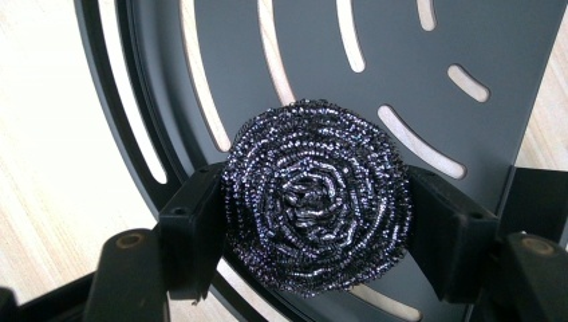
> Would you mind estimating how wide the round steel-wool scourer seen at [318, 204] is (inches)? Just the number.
2.1
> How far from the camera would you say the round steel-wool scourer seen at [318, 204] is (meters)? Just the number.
0.081
